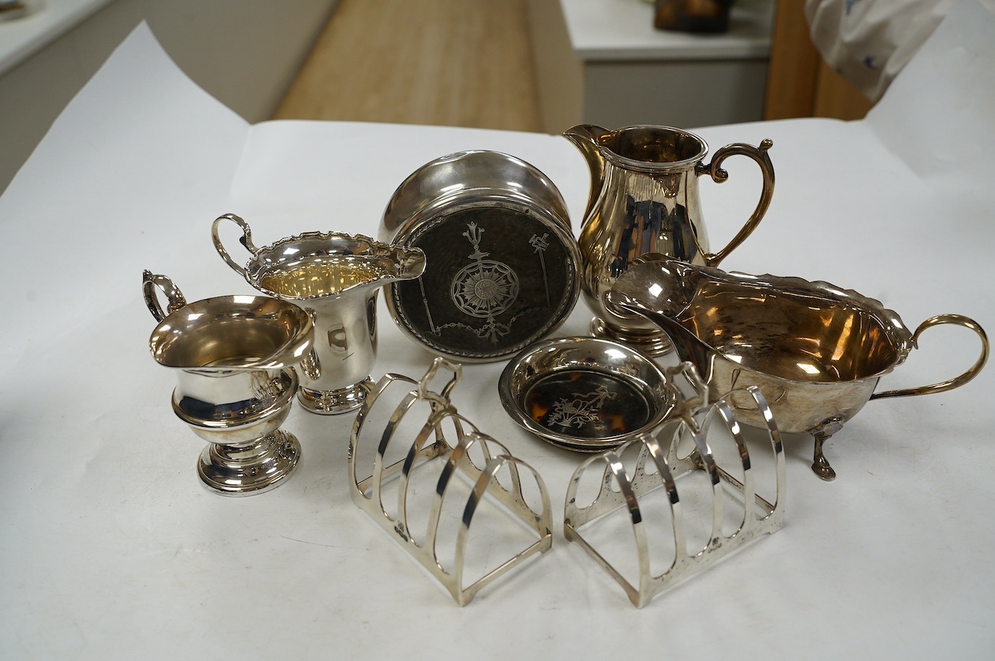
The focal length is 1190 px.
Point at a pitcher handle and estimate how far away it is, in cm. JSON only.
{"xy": [724, 175], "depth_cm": 64.4}
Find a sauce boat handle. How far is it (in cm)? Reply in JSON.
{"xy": [951, 381], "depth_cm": 59.2}
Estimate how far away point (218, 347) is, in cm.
59.5
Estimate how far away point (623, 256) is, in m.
0.650
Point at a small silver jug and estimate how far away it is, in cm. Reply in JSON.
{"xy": [649, 212], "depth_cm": 64.2}
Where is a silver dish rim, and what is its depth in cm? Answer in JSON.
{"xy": [553, 350], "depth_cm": 65.7}
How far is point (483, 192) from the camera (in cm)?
63.6
